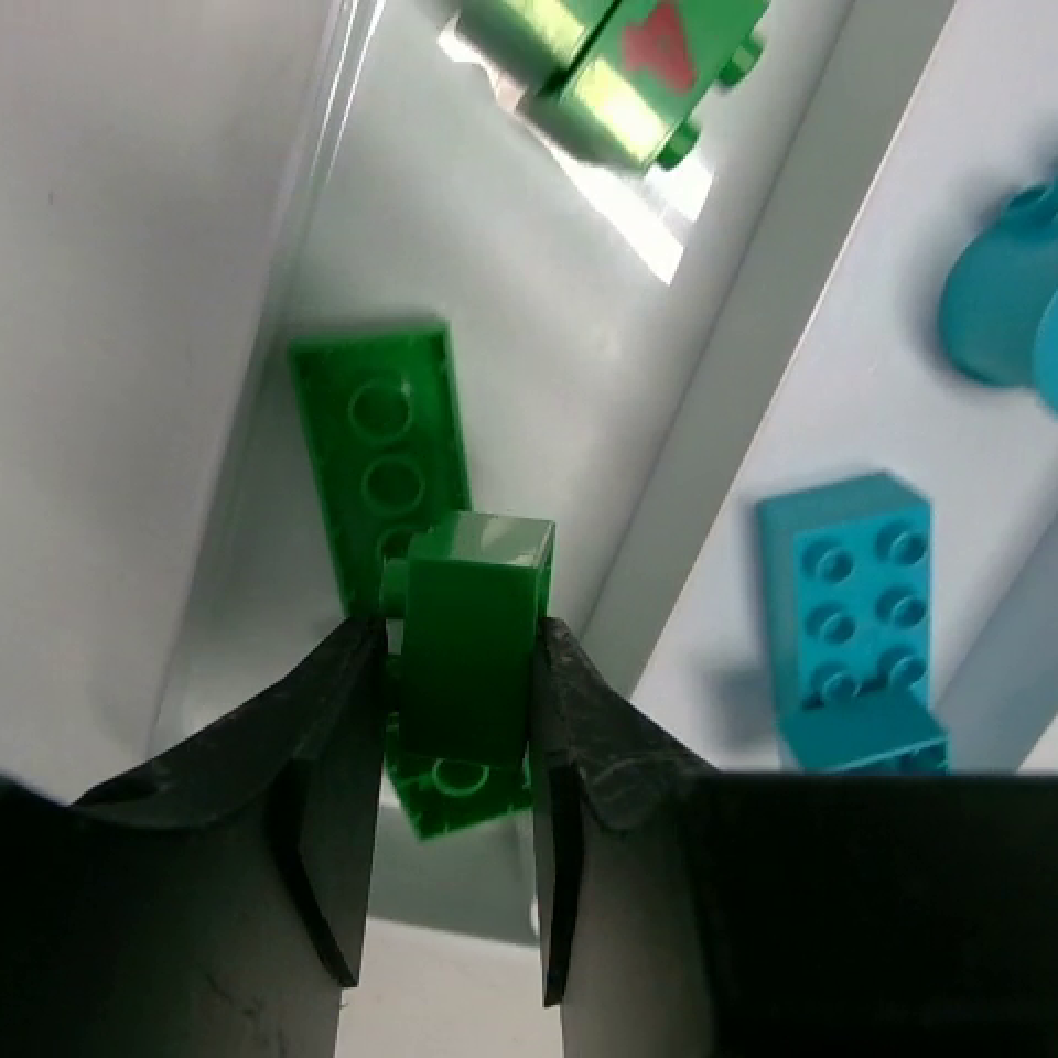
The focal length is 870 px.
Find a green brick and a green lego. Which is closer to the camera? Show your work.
Green brick: at (446, 794), depth ~ 20.3 cm
Green lego: at (378, 397), depth ~ 17.3 cm
Depths: 17.3 < 20.3
Closer: green lego
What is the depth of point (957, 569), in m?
0.213
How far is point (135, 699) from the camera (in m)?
0.212
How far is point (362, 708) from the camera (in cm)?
11.1
